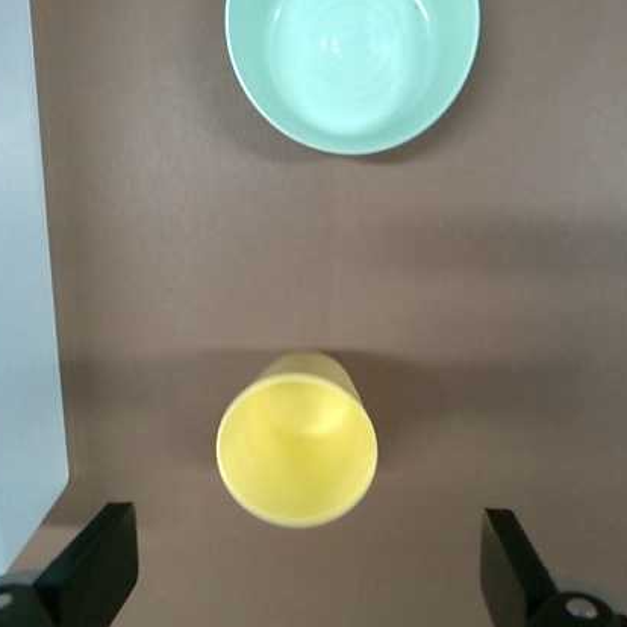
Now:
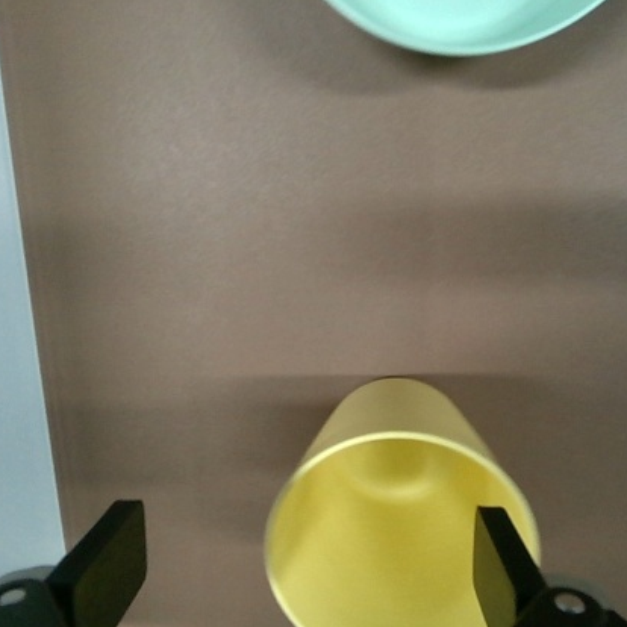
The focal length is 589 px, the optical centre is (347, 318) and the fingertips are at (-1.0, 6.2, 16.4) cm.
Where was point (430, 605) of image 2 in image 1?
[320, 489]
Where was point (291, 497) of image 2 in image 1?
[232, 420]
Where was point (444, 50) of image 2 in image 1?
[338, 149]
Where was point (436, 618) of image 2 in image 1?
[323, 496]
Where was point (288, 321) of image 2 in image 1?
[234, 311]
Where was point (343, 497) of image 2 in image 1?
[266, 427]
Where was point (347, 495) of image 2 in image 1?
[269, 427]
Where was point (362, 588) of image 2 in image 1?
[276, 479]
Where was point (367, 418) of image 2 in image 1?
[282, 369]
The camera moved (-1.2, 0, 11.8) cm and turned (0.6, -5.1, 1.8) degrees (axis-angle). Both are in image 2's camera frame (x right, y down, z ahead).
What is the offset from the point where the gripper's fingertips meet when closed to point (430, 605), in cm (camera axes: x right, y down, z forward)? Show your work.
Match in image 1: (320, 489)
Lens distortion: small
Without the rotation = (320, 489) rotated by (-0.6, 5.1, -1.8) degrees = (378, 496)
Parallax in y = 496 - 605 = -109 px
Pixels from centre = 496 - 318 = 178 px
Depth = (focal length * move down - pixels from centre * move ahead) / parallax = (589 * 0 - 178 * 11.8) / (-109) = (0 - 2100.4) / (-109) = -2100.4 / (-109) = 19.3 cm
Right of the camera = (x - centre x) * depth / focal length = (430 - 347) * 19.3 / 589 = 2.7 cm
Down from the camera = (y - centre y) * depth / focal length = (605 - 318) * 19.3 / 589 = 9.4 cm
Offset = (right, down, depth) - fingertips = (2.7, 9.4, 19.3) - (-1.0, 6.2, 16.4) = (3.7, 3.2, 2.9) cm
If I closed now, would that point be between the fingertips? no
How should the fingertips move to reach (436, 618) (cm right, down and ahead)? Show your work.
Match in image 1: (323, 496)
Lens distortion: small
Without the rotation = (323, 496) rotated by (-0.6, 5.1, -1.8) degrees = (381, 503)
Parallax in y = 503 - 618 = -115 px
Pixels from centre = 503 - 318 = 185 px
Depth = (focal length * move down - pixels from centre * move ahead) / parallax = (589 * 0 - 185 * 11.8) / (-115) = (0 - 2183) / (-115) = -2183 / (-115) = 19.0 cm
Right of the camera = (x - centre x) * depth / focal length = (436 - 347) * 19.0 / 589 = 2.9 cm
Down from the camera = (y - centre y) * depth / focal length = (618 - 318) * 19.0 / 589 = 9.7 cm
Offset = (right, down, depth) - fingertips = (2.9, 9.7, 19.0) - (-1.0, 6.2, 16.4) = (3.9, 3.5, 2.6) cm
If I closed now, would that point be between the fingertips? no
